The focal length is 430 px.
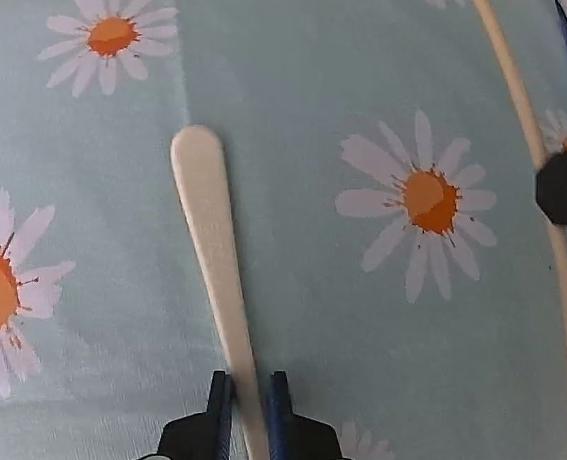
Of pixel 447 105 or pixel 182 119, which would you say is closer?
pixel 182 119

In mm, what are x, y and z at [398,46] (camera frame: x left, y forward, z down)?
(-48, 165, -77)

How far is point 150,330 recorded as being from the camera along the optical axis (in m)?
0.124

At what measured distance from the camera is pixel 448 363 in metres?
0.138

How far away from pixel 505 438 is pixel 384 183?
4.18 inches

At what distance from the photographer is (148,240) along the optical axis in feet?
0.429

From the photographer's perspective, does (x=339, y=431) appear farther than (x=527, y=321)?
No

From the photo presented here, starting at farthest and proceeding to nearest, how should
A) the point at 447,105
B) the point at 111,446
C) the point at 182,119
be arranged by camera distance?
the point at 447,105, the point at 182,119, the point at 111,446

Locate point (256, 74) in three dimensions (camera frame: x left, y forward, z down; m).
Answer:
(0.009, 0.151, -0.057)

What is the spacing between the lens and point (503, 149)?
0.163 meters

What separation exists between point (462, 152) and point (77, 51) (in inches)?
5.97

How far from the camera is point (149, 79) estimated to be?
0.144m

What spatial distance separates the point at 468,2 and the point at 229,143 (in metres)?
0.145

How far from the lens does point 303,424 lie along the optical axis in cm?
9.2

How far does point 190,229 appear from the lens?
0.132 meters

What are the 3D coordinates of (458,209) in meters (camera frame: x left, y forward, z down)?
(-0.065, 0.152, -0.009)

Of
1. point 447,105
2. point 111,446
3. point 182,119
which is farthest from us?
point 447,105

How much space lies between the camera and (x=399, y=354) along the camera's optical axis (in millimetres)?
136

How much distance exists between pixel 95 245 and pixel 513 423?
16.2 cm

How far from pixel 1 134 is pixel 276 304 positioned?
11.5cm

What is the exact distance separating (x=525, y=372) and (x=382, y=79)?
4.91 inches

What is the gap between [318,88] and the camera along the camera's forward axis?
15.3cm

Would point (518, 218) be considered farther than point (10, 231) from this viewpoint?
Yes
